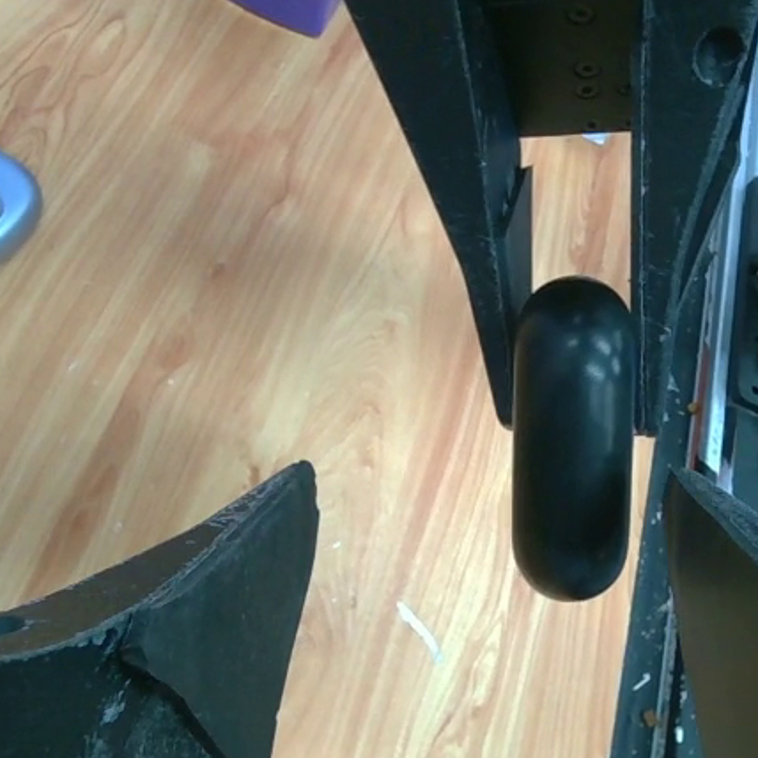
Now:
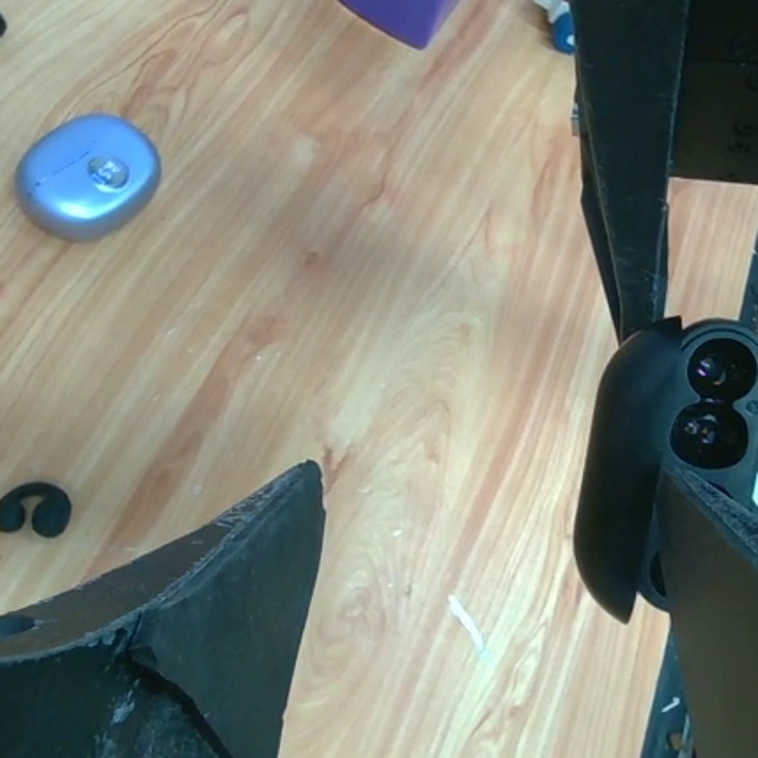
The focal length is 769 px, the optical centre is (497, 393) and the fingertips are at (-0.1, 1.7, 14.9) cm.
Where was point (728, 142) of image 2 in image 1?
[574, 88]
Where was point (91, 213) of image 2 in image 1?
out of view
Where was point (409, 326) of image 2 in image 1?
[330, 329]
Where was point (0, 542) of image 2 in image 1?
out of view
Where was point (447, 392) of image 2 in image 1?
[375, 393]
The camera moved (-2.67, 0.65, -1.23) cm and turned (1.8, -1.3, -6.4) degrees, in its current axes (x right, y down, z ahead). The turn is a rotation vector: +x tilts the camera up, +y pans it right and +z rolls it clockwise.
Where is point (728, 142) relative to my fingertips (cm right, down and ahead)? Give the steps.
In image 1: (574, 88)
Lens distortion: small
Without the rotation = (574, 88) rotated by (-1.8, 1.3, 6.4) degrees = (623, 126)
Shift in x = 623 − 728 = -105 px
Pixels from centre = 623 − 497 = 126 px
Depth = (focal length × move right − pixels from centre × move ahead) ÷ shift = (769 × (-2.67) − 126 × (-1.23)) ÷ (-105) = (-2053.23 − (-154.98)) ÷ (-105) = -1898.25 ÷ (-105) = 18.1 cm
Right of the camera = (x − centre x) × depth ÷ focal length = (728 − 497) × 18.1 ÷ 769 = 5.4 cm
Down from the camera = (y − centre y) × depth ÷ focal length = (142 − 393) × 18.1 ÷ 769 = -5.9 cm
Offset = (right, down, depth) − fingertips = (5.4, -5.9, 18.1) − (-0.1, 1.7, 14.9) = (5.5, -7.6, 3.2) cm
Is that point where the fingertips would close? no
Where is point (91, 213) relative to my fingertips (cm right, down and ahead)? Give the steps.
In image 1: out of view, so can't triangulate
Estimated depth ≈ 33.1 cm
Right of the camera ≈ -17.7 cm
Down from the camera ≈ -7.8 cm
Offset = (right, down, depth) − fingertips = (-17.7, -7.8, 33.1) − (-0.1, 1.7, 14.9) = (-17.6, -9.5, 18.2) cm
Is that point where the fingertips would close? no
